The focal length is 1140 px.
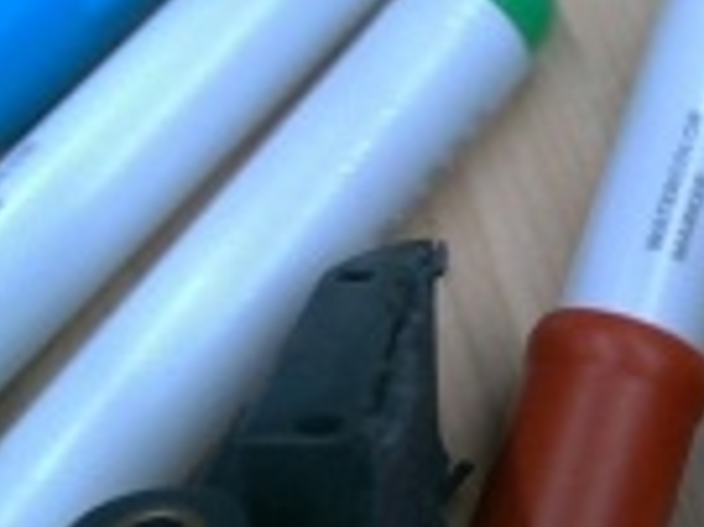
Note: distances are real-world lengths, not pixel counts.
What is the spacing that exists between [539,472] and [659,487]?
10 millimetres

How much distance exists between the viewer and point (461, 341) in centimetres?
11.4

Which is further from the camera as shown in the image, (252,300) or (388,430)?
(252,300)

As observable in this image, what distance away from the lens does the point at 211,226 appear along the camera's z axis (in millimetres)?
107

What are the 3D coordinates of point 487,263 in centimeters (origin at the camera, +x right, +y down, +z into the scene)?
(1.4, 0.0, 11.6)

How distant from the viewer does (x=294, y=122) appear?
11.1 centimetres

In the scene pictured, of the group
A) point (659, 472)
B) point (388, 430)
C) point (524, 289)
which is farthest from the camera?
point (524, 289)

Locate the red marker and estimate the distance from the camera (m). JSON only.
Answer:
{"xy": [680, 148], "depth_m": 0.103}

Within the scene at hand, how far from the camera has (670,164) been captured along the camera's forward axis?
0.102m

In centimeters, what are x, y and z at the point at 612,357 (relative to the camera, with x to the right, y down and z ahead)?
(2.2, 0.8, 9.5)

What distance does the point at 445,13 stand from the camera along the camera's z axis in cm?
11.1

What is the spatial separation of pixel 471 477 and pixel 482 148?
38 mm

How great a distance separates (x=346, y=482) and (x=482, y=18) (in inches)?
2.34

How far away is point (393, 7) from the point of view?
4.50 inches

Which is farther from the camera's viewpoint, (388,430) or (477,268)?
(477,268)

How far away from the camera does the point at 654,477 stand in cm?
9.3

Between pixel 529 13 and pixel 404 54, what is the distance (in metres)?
0.014

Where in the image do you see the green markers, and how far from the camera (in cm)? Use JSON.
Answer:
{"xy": [159, 195], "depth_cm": 10.9}

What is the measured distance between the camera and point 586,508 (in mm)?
91
